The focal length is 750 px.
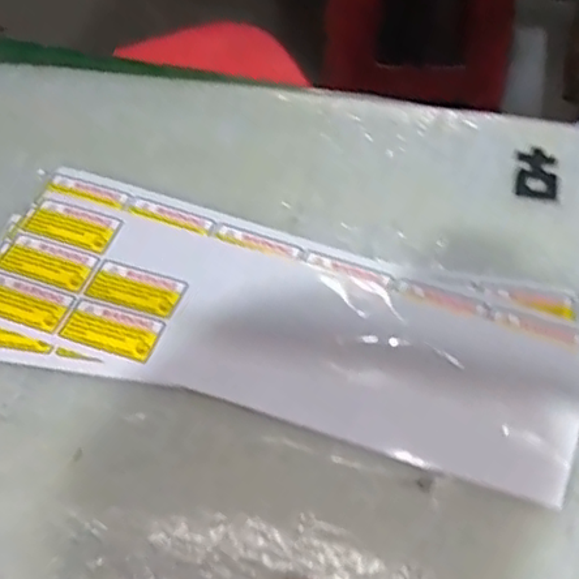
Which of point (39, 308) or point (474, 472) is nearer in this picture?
point (474, 472)

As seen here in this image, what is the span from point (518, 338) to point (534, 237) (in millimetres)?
72

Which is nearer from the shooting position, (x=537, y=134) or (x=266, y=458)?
(x=266, y=458)

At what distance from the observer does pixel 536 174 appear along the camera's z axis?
17.81 inches

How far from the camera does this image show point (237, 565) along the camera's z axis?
32.2 cm

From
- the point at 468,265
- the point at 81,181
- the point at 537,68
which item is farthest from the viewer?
the point at 537,68

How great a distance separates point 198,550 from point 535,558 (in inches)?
5.91

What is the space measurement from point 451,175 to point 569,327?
120mm

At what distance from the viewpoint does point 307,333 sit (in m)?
0.378

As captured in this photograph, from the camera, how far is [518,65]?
5.627ft

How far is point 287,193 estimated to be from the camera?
0.447 metres

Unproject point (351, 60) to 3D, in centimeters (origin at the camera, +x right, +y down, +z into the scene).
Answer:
(11.4, -40.4, 141.7)

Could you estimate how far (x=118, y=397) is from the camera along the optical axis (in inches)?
14.47

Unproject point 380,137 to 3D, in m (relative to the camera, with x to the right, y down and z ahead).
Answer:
(0.056, -0.090, 0.471)

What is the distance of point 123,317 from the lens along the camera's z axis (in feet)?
1.294

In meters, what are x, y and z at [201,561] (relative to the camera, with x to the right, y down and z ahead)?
(-0.039, 0.120, 0.324)

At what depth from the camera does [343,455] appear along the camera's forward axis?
1.126 ft

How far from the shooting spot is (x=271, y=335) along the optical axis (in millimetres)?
377

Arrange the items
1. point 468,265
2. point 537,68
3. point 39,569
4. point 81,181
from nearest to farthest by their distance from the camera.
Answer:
point 39,569
point 468,265
point 81,181
point 537,68

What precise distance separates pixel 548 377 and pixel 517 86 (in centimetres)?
148.5

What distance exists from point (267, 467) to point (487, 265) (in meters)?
0.166

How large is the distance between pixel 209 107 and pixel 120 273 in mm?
143

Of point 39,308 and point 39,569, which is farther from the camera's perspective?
point 39,308
